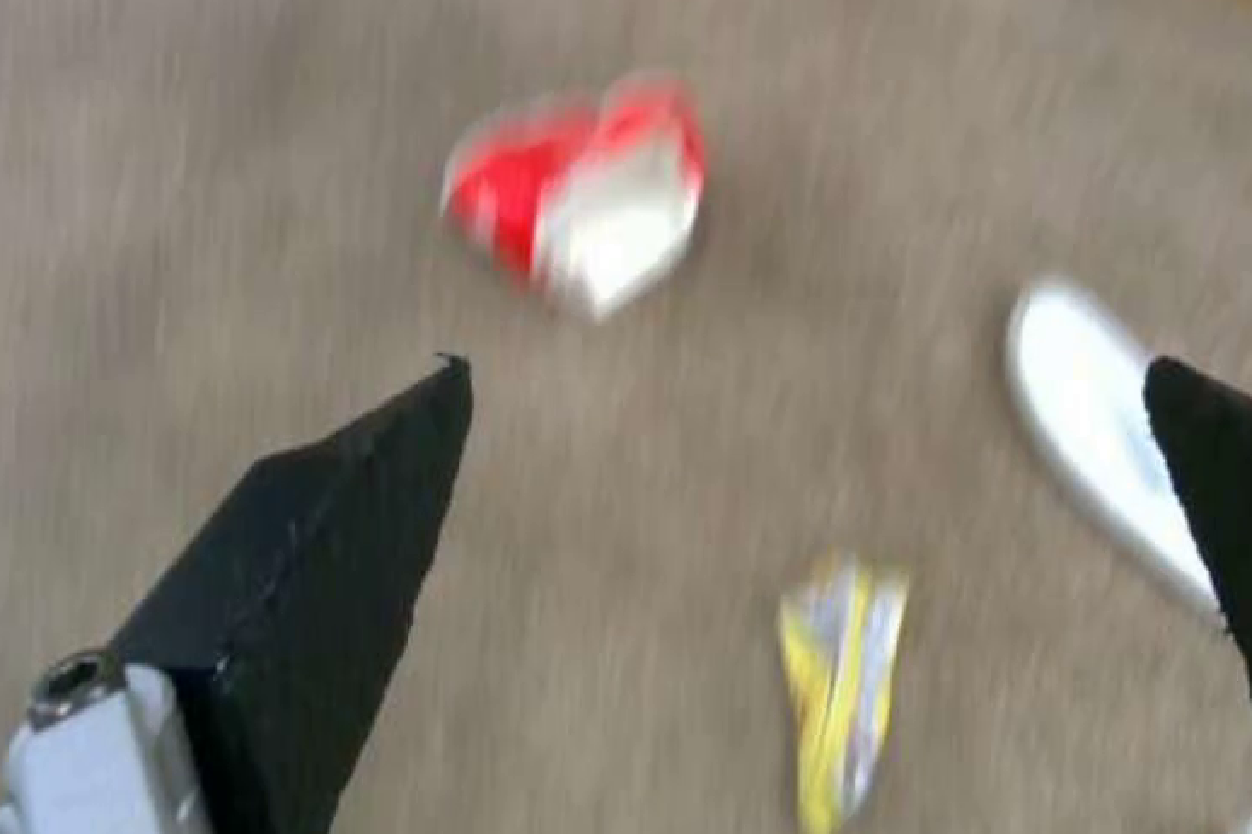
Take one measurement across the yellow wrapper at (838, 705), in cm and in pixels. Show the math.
Physical size ≈ 5.2 cm
Edges: (790, 698), (890, 713)
Size in the image = √((890 − 790)² + (713 − 698)²) = 101 px
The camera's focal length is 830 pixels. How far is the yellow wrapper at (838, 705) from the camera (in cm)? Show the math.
Distance = focal length × physical size ÷ size in the image = 830 × 5.2 ÷ 101 = 42.7 cm
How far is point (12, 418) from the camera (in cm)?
39.8
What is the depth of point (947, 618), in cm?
44.5
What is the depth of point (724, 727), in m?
0.40
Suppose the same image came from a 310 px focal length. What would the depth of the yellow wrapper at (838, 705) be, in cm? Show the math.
Distance = focal length × physical size ÷ size in the image = 310 × 5.2 ÷ 101 = 16.0 cm
